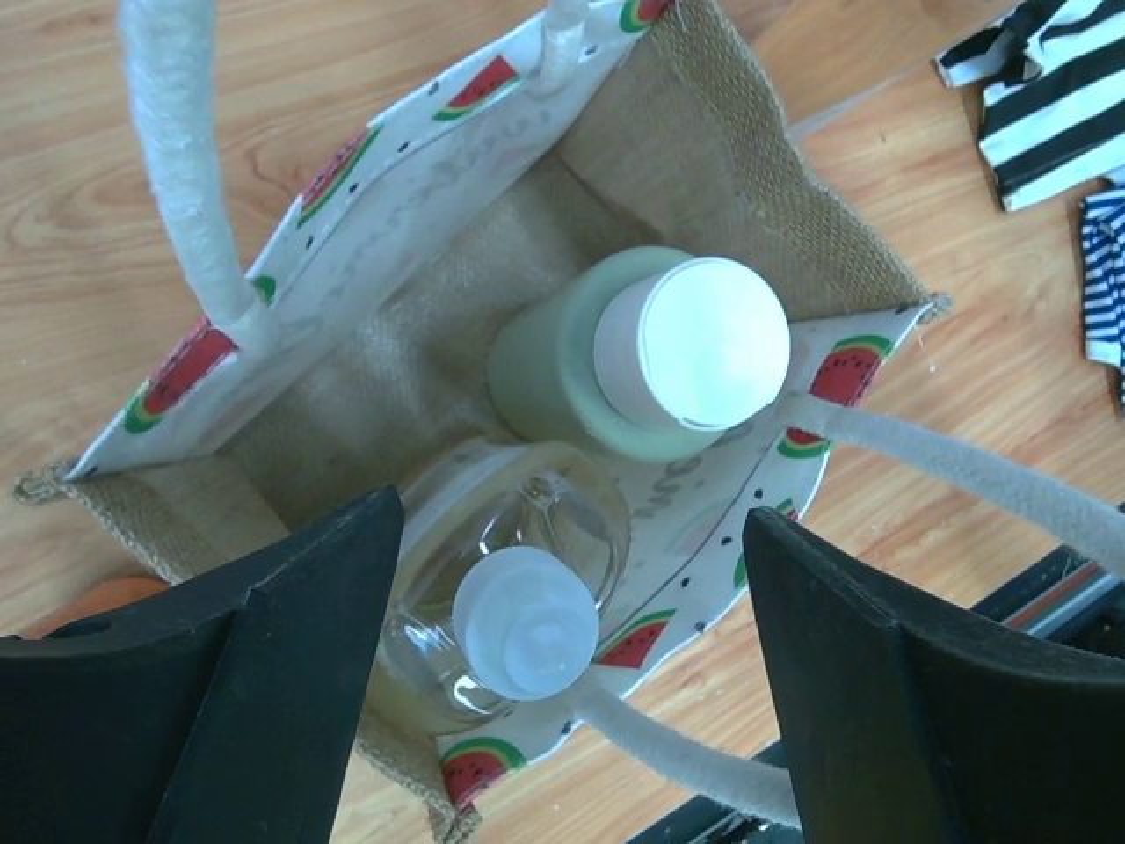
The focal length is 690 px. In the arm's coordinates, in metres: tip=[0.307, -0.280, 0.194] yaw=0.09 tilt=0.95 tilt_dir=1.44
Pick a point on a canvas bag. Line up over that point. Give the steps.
Canvas bag: at (704, 108)
Where the gripper would land: (538, 503)
Error right in the picture ≈ 0.055 m
Error up in the picture ≈ 0.123 m
Picture right, in the arm's axes = (cos(yaw), sin(yaw)) = (cos(0.09), sin(0.09)) = (0.996, 0.090)
Picture up, in the arm's axes = (-sin(yaw), cos(yaw)) = (-0.090, 0.996)
Move = error right * picture right + error up * picture up = 0.055 * (0.996, 0.090) + 0.123 * (-0.090, 0.996) = (0.044, 0.127) m
Target = tip + move = (0.307, -0.280) + (0.044, 0.127) = (0.351, -0.153) m
Length of the move = sqrt(0.044^2 + 0.127^2) = 0.134 m
Lined up before the move (within 0.02 m)? 0.134 >= 0.02, so no
